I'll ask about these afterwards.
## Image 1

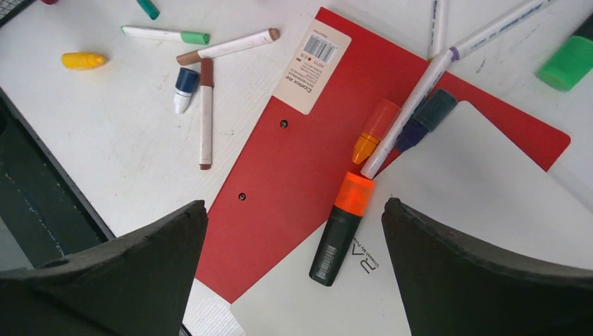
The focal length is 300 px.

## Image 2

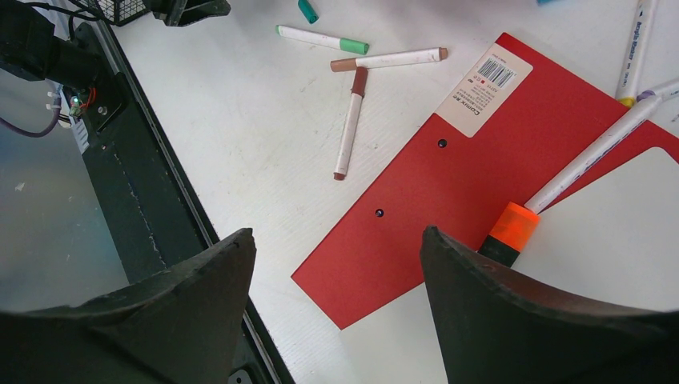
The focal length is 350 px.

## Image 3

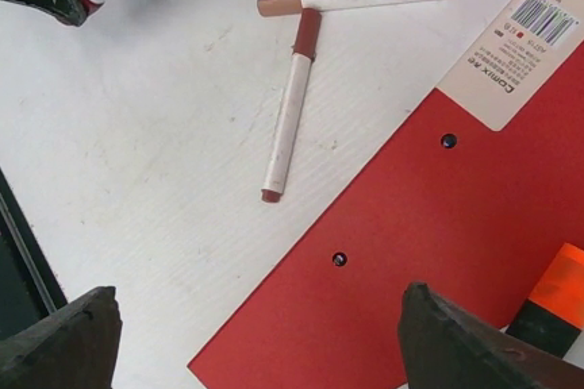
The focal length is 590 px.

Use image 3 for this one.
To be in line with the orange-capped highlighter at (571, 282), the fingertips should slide 14.4 centimeters to the right.
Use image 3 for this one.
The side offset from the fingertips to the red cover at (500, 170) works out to 12.3 centimeters to the right.
